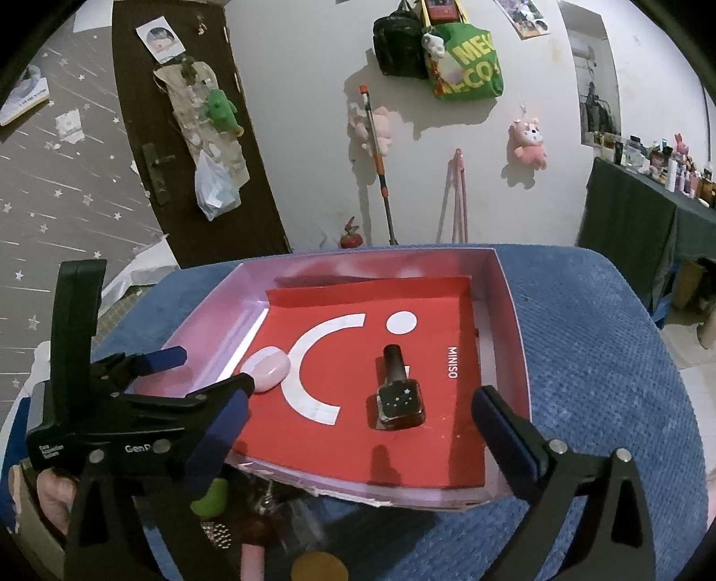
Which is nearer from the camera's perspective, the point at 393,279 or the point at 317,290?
the point at 393,279

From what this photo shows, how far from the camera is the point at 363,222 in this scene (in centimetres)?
151.2

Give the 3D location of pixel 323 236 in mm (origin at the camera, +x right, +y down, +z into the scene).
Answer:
(-217, -458, 1638)

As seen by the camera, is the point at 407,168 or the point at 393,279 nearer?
the point at 393,279

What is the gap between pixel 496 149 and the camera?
1046 mm

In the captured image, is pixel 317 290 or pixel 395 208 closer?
pixel 317 290

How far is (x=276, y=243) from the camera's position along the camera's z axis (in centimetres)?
157.8

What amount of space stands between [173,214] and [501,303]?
1.109 m

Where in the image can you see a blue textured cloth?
(603, 357)

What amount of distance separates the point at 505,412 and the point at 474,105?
4.580ft

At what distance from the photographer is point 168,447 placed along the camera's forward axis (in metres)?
0.061

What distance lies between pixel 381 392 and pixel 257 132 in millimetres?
1610

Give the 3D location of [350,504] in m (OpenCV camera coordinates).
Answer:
(-0.006, 0.139, 0.161)

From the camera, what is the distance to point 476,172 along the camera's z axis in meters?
1.156

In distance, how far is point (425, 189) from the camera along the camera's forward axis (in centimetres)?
129.1

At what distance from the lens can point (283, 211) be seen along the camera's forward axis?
1576mm

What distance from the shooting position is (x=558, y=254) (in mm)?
339

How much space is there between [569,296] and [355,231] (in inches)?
54.91
